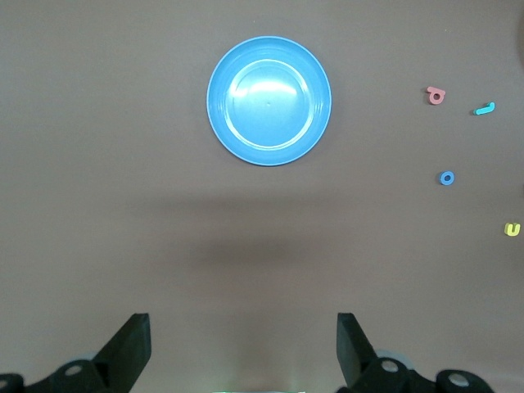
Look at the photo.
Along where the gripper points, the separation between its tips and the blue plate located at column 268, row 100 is 0.371 m.
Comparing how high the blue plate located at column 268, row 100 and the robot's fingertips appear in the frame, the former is higher.
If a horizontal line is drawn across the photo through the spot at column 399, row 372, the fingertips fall above it.
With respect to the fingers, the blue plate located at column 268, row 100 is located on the right.
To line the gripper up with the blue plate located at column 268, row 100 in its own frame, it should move 0.015 m right and 0.193 m up.
